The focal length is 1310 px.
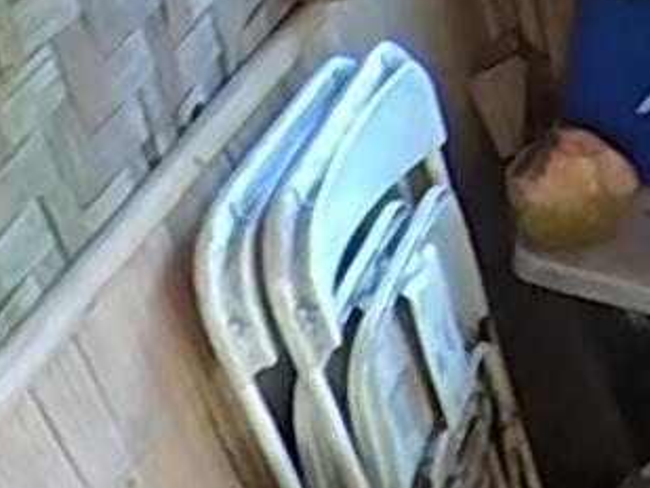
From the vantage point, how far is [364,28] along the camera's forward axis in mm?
1507

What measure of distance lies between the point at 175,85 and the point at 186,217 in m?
0.124

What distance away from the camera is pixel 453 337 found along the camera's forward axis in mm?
1496

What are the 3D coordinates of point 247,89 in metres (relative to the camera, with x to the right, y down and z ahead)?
(-0.076, -0.154, 1.345)

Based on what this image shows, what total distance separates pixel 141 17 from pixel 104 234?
0.204 meters

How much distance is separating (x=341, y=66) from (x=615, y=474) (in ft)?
2.732

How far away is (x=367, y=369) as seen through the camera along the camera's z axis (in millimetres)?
1343

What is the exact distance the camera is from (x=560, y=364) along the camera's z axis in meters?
1.772

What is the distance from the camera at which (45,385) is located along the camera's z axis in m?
1.051

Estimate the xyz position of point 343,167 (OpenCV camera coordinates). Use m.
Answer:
(0.021, -0.077, 1.337)

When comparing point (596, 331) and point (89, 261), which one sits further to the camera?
point (596, 331)

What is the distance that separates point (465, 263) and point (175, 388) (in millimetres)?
504

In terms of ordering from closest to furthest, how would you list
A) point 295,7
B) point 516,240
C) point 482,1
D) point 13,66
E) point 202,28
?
point 13,66
point 202,28
point 295,7
point 516,240
point 482,1

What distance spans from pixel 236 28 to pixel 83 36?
271 millimetres

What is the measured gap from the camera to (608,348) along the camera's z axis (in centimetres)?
177.2

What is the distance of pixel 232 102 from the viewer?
1330 mm

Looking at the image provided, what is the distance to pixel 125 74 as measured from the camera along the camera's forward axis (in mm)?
1176

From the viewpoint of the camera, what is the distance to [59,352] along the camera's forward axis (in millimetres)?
1071

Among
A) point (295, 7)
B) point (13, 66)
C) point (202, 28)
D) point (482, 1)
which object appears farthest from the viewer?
point (482, 1)

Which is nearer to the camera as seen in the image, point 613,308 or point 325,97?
point 325,97

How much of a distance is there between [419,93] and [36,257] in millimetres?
561

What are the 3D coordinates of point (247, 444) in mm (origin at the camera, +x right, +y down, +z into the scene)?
(-76, 198, 1288)
